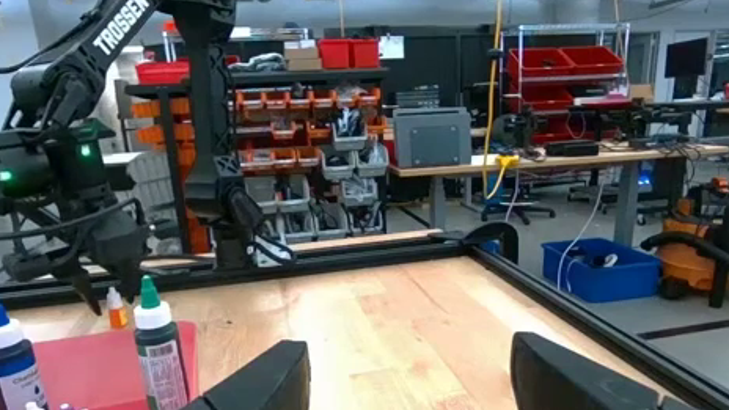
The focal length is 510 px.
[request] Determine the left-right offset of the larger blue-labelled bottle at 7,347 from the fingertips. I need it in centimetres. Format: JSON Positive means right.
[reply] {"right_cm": -28.4}
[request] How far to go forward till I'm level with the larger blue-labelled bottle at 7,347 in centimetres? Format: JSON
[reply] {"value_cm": 24.4}
